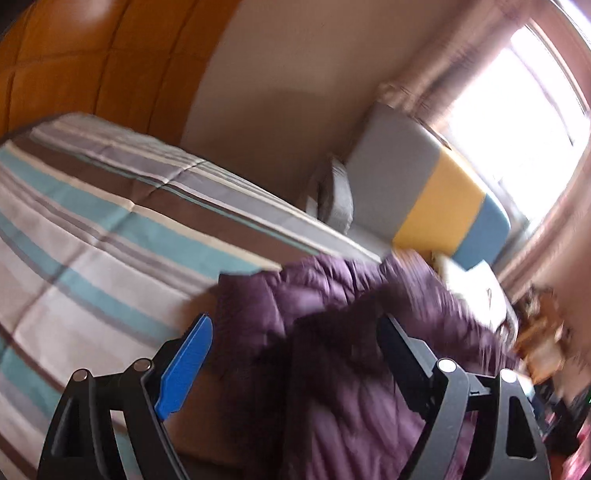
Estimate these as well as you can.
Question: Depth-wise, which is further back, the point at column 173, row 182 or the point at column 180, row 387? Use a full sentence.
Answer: Ranking the point at column 173, row 182 and the point at column 180, row 387 by depth, the farther comes out as the point at column 173, row 182.

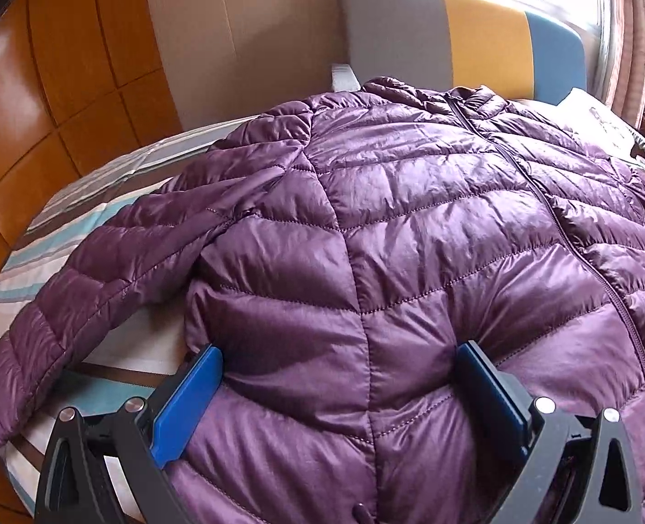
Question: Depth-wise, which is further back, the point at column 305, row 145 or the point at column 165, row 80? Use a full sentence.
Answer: Ranking the point at column 305, row 145 and the point at column 165, row 80 by depth, the farther comes out as the point at column 165, row 80.

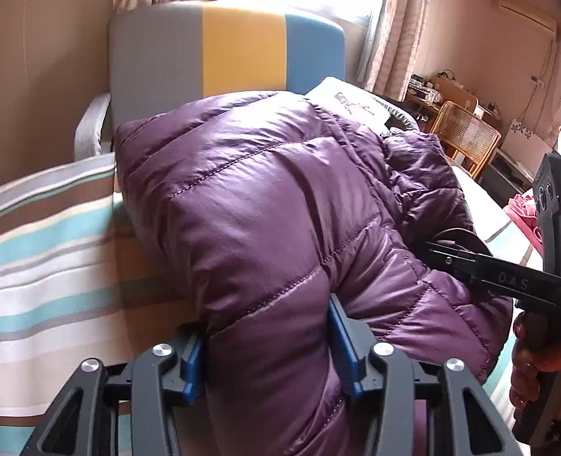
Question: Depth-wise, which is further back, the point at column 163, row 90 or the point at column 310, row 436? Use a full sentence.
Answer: Ranking the point at column 163, row 90 and the point at column 310, row 436 by depth, the farther comes out as the point at column 163, row 90.

